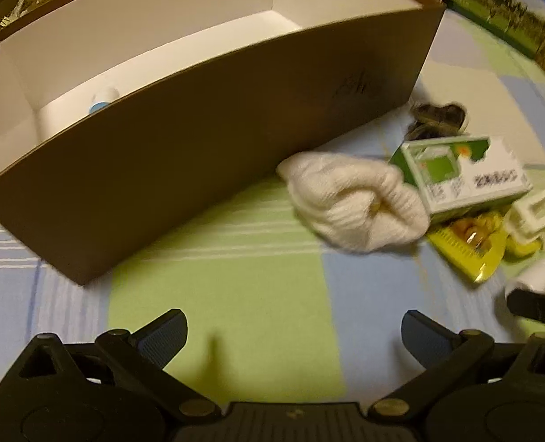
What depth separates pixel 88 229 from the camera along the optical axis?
0.567 feet

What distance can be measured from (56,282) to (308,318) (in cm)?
18.6

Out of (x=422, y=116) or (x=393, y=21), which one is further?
(x=422, y=116)

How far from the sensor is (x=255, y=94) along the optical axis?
0.579ft

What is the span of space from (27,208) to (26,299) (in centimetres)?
12.0

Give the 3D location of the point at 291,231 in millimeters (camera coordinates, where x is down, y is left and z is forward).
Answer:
(7, -13, 235)

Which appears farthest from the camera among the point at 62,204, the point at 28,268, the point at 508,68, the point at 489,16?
the point at 489,16

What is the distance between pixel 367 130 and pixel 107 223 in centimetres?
22.7

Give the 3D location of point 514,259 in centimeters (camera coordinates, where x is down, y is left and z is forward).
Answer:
(3.1, -20.0, 22.1)

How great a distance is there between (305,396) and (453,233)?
0.154 m

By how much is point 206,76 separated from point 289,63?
5.2cm

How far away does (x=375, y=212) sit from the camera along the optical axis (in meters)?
0.200

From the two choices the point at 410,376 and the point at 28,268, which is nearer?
the point at 410,376

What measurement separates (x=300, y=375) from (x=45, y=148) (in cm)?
18.1

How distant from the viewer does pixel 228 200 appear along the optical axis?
247 millimetres

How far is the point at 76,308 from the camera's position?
0.655ft

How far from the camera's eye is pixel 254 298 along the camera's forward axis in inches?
8.23

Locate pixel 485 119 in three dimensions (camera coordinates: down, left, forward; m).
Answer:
(-0.118, -0.238, 0.307)

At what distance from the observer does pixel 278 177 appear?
259 mm

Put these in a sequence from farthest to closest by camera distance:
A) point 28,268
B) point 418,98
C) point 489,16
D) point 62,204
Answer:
point 489,16 > point 418,98 > point 28,268 > point 62,204

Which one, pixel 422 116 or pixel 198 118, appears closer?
pixel 198 118

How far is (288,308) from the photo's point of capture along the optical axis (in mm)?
206

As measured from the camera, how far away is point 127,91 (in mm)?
309
